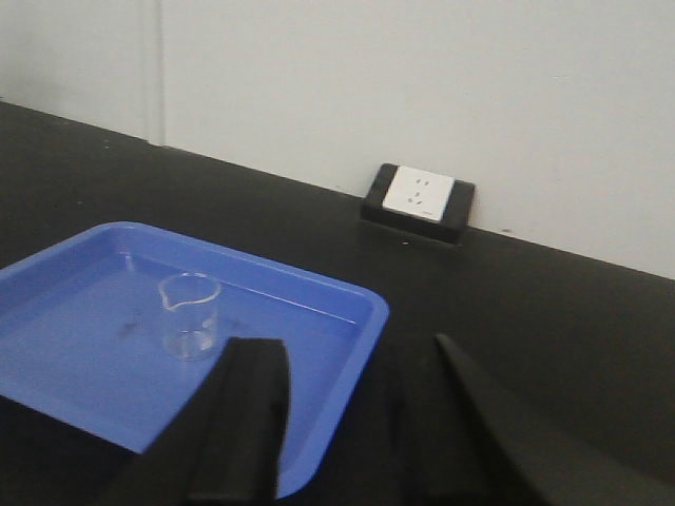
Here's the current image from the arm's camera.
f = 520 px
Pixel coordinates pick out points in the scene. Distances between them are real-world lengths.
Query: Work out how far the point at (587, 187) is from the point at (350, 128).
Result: That's roughly 350 mm.
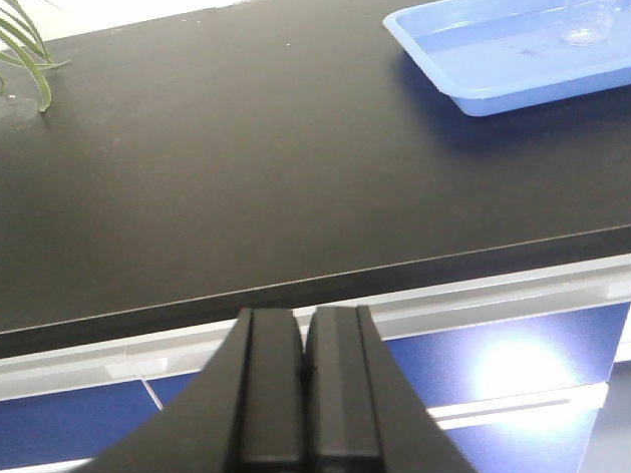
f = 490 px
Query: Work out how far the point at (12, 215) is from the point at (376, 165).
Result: That's roughly 315 mm.
